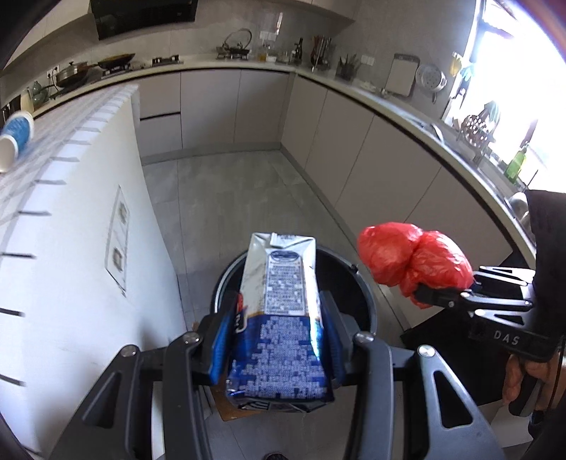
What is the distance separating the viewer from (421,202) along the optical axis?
2.307 ft

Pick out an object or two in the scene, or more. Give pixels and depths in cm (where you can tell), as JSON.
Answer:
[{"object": "white tiled island", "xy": [71, 219]}, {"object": "red bag", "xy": [414, 262], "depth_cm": 14.5}, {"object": "round black trash bin", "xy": [361, 283], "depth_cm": 32.3}]

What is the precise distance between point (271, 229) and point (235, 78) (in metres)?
1.096

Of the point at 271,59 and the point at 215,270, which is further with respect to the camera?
the point at 271,59

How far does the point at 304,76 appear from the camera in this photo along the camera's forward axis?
1191mm

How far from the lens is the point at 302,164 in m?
1.524

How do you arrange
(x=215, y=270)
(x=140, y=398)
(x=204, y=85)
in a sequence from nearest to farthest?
1. (x=140, y=398)
2. (x=215, y=270)
3. (x=204, y=85)

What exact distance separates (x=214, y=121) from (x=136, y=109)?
45.98 inches

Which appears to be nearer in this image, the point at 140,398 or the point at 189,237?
the point at 140,398

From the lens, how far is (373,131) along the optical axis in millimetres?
840

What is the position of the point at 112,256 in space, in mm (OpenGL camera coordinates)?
(-229, -22, -238)

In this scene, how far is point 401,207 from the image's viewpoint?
81.3cm

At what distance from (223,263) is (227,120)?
43.22 inches

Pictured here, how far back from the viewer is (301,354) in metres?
0.077

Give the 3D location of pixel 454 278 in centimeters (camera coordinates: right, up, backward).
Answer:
(12.5, -2.7, -11.2)

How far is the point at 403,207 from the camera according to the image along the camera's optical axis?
31.60 inches

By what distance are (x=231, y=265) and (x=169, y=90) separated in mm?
1446

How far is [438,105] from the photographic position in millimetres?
819
